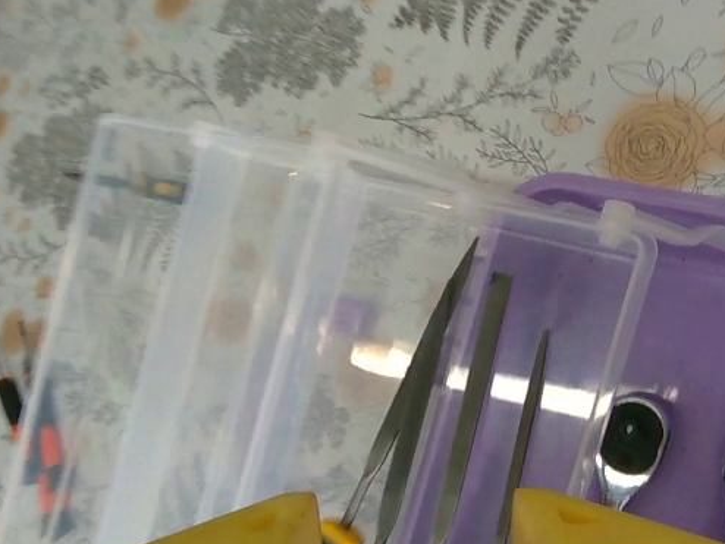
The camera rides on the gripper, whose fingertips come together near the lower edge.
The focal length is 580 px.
distance, fingertips to the lid at (231, 346) - 5.5 inches
